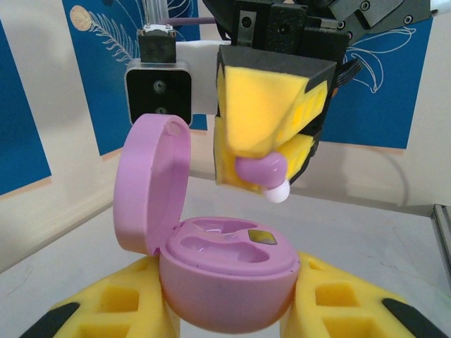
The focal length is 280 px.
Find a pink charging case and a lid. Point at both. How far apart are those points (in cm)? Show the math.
Pink charging case: at (229, 270), depth ≈ 6.2 cm
Lid: at (143, 190), depth ≈ 6.2 cm
Difference in the image plane ≈ 2.6 cm
Depth difference = 6.2 − 6.2 = 0.0 cm
Total distance = √(difference in the image plane² + depth difference²) = √(2.6² + 0.0²) = 2.6 cm
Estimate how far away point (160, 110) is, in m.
0.185
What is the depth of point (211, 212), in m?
0.659
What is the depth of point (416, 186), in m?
0.638
